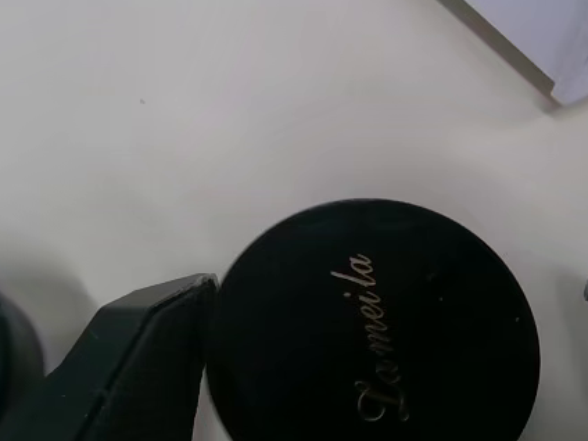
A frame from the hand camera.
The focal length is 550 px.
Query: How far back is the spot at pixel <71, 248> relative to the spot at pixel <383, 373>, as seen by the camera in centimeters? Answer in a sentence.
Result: It's 5.0 centimetres farther away.
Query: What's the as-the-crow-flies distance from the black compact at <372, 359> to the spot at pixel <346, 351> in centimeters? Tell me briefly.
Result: Straight line: 0.4 centimetres.
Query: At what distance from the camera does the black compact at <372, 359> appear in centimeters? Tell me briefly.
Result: 8.6 centimetres or so.
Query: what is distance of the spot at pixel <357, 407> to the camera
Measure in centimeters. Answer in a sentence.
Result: Its depth is about 8.2 centimetres.
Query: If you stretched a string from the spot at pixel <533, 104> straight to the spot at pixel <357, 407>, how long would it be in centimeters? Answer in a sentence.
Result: It's about 11.3 centimetres.
